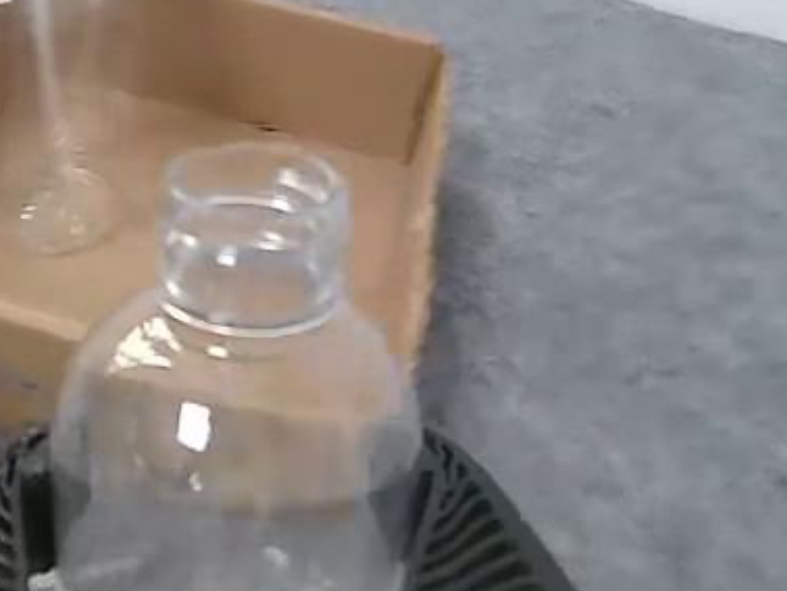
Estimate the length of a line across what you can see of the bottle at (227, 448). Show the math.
Physical size ≈ 4.4 cm
Endpoints: (51, 448), (419, 448)
Size in the image = 419 - 51 = 368 px
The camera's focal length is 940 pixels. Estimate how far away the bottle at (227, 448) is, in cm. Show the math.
Distance from the camera = focal length * physical size / size in the image = 940 * 4.4 / 368 = 11.2 cm
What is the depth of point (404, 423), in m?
0.11
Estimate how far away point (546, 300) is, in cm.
31.3
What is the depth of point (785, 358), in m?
0.31
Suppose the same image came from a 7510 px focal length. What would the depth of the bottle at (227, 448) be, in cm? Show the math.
Distance from the camera = focal length * physical size / size in the image = 7510 * 4.4 / 368 = 89.8 cm
